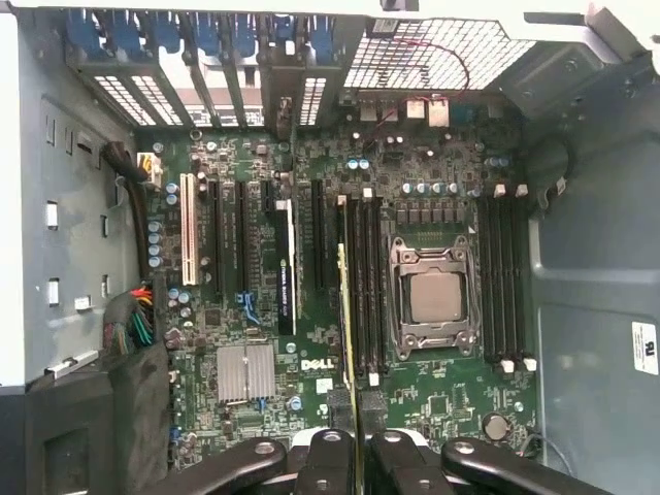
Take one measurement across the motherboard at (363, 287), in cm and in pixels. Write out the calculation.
Real size ≈ 30.3 cm
Edges: (164, 300), (525, 278)
Apparent size = √((525 − 164)² + (300 − 278)²) = 362 px
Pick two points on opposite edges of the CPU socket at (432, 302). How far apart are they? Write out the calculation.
Real size ≈ 8.2 cm
Edges: (428, 249), (436, 347)
Apparent size = √((436 − 428)² + (347 − 249)²) = 98 px
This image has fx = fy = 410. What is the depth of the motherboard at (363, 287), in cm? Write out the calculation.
Depth = focal length × real size ÷ apparent size = 410 × 30.3 ÷ 362 = 34.3 cm
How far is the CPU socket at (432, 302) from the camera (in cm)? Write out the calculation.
Depth = focal length × real size ÷ apparent size = 410 × 8.2 ÷ 98 = 34.3 cm
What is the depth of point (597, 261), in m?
0.29
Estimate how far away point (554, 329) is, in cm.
33.3
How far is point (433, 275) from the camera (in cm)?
34.2
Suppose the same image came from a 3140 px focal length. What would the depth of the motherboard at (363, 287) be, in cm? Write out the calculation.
Depth = focal length × real size ÷ apparent size = 3140 × 30.3 ÷ 362 = 262.8 cm
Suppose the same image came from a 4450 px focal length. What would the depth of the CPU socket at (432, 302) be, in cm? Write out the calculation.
Depth = focal length × real size ÷ apparent size = 4450 × 8.2 ÷ 98 = 372.3 cm
